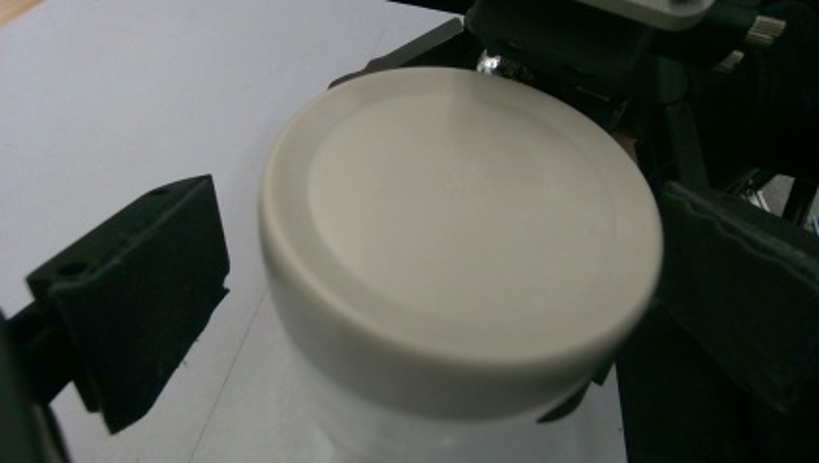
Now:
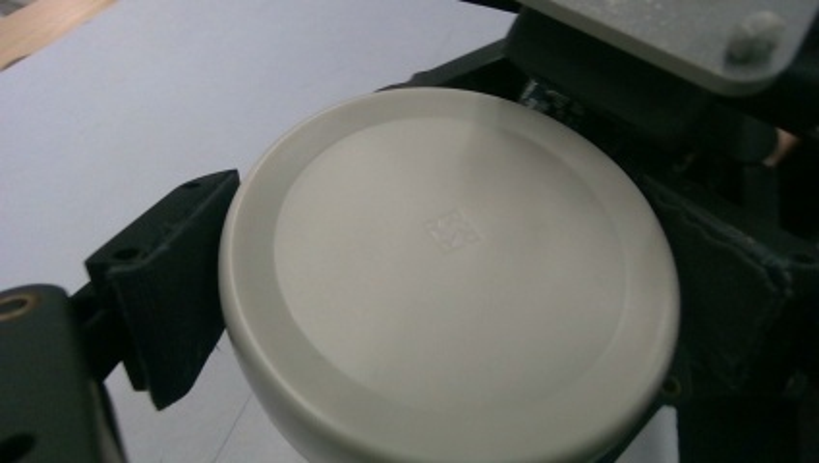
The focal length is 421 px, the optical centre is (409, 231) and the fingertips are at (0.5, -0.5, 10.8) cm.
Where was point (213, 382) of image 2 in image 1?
[183, 380]
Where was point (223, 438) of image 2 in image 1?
[199, 430]
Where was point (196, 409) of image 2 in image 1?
[168, 406]
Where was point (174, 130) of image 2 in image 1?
[112, 140]
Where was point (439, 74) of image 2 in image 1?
[395, 58]
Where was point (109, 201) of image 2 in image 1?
[48, 214]
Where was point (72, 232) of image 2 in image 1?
[11, 248]
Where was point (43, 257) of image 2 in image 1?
out of view
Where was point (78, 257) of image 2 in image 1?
[19, 274]
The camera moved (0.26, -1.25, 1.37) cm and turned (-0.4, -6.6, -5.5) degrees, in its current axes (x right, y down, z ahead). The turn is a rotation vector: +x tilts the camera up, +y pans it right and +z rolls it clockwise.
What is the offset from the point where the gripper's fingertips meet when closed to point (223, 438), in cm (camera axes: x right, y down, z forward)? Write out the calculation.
Same point in image 1: (199, 430)
Lens distortion: small
Corrected for the turn = (199, 430) rotated by (0.4, 6.6, 5.5) degrees = (240, 399)
Disparity in y = 399 - 438 = -39 px
Pixels from centre = 399 - 231 = 168 px
Depth = (focal length * move down - pixels from centre * move ahead) / disparity = (421 * (-1.25) - 168 * 1.37) / (-39) = (-526.25 - 230.16) / (-39) = -756.41 / (-39) = 19.4 cm
Right of the camera ~ -8.7 cm
Down from the camera ~ 9.7 cm
Offset = (right, down, depth) - fingertips = (-8.7, 9.7, 19.4) - (0.5, -0.5, 10.8) = (-9.2, 10.2, 8.6) cm
If I closed now, would that point be between the fingertips? no
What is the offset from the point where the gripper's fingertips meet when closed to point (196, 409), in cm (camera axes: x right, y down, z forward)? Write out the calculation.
Same point in image 1: (168, 406)
Lens distortion: small
Corrected for the turn = (168, 406) rotated by (0.4, 6.6, 5.5) degrees = (215, 372)
Disparity in y = 372 - 409 = -37 px
Pixels from centre = 372 - 231 = 141 px
Depth = (focal length * move down - pixels from centre * move ahead) / disparity = (421 * (-1.25) - 141 * 1.37) / (-37) = (-526.25 - 193.17) / (-37) = -719.42 / (-37) = 19.4 cm
Right of the camera ~ -10.0 cm
Down from the camera ~ 8.3 cm
Offset = (right, down, depth) - fingertips = (-10.0, 8.3, 19.4) - (0.5, -0.5, 10.8) = (-10.5, 8.8, 8.6) cm
If I closed now, would that point be between the fingertips? no
